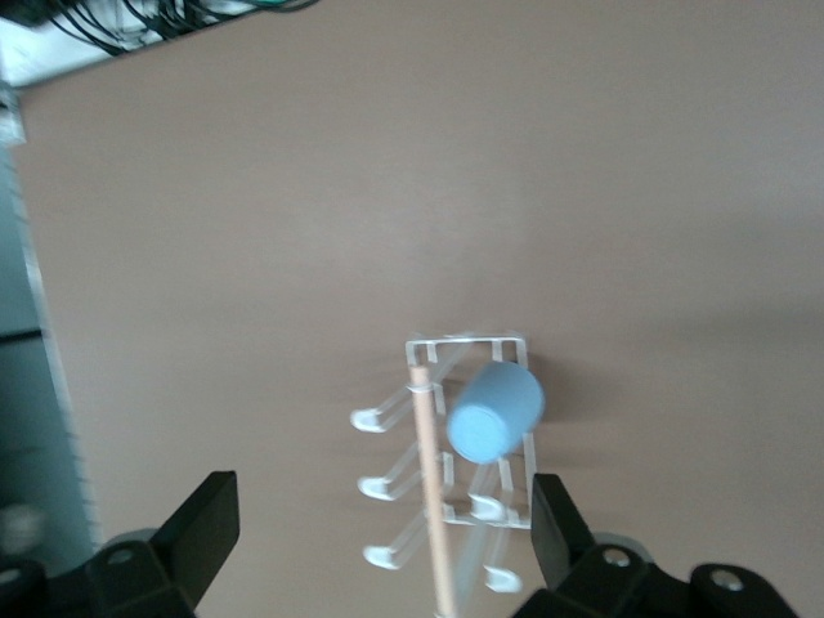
1. Ignore everything else; how wide is the cup?
~2.6 in
2. Tell me which of the dowel and the rack is more distant from the lens.
the rack
